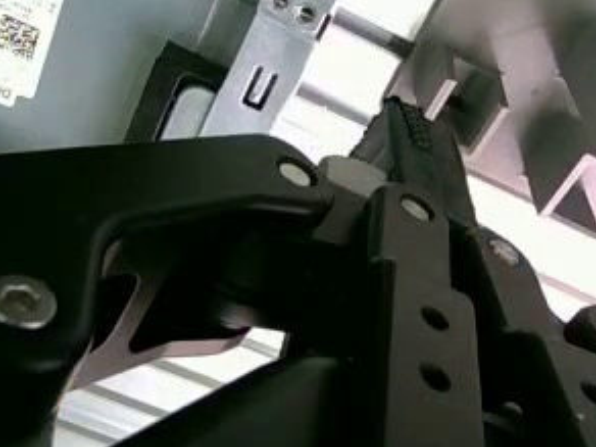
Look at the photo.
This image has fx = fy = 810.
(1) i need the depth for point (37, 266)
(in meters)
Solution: 0.08 meters
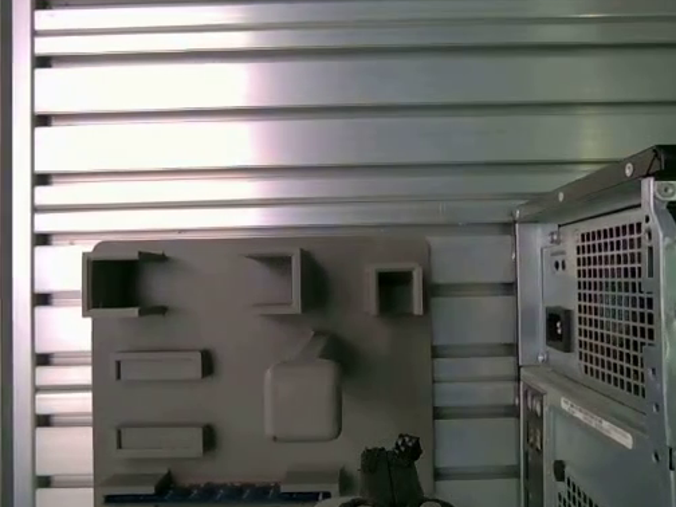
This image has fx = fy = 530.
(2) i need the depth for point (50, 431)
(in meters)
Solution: 0.35 meters
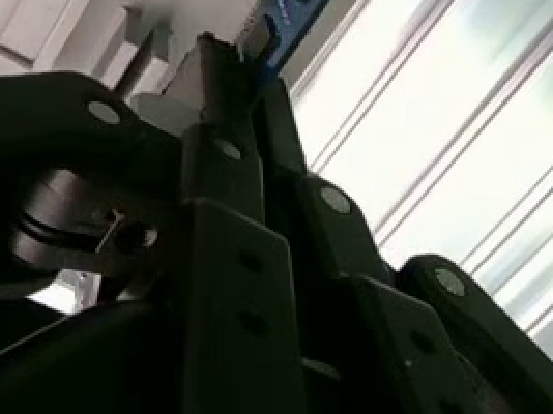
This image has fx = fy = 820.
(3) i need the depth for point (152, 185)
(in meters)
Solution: 0.11 meters
